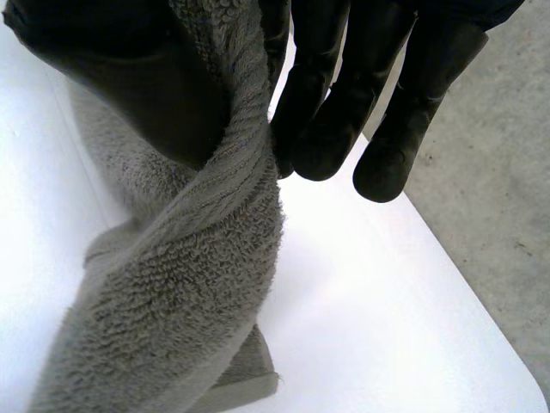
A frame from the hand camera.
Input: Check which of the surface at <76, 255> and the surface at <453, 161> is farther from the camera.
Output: The surface at <453, 161>.
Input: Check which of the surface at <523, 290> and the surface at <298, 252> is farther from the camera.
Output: The surface at <523, 290>.
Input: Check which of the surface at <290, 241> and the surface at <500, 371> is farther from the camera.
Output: The surface at <500, 371>.
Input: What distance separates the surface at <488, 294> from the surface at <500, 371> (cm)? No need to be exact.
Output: 12cm.
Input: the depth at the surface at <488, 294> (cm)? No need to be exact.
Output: 59cm.
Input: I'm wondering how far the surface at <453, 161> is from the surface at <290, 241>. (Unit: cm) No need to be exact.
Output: 35cm.
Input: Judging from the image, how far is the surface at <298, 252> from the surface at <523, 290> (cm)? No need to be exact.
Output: 40cm.
